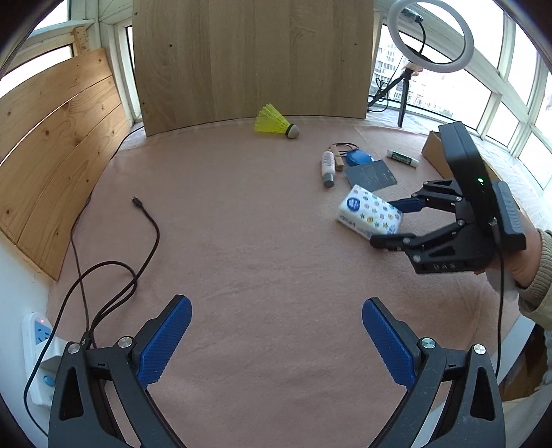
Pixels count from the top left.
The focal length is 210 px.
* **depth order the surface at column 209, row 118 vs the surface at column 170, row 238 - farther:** the surface at column 209, row 118
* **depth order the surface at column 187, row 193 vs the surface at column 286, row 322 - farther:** the surface at column 187, row 193
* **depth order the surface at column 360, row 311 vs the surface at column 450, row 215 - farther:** the surface at column 450, row 215
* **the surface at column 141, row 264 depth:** 8.2 inches
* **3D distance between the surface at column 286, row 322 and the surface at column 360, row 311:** 2.9 inches
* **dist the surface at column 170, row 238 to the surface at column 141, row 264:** 1.9 inches
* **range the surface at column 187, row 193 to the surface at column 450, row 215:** 16.7 inches
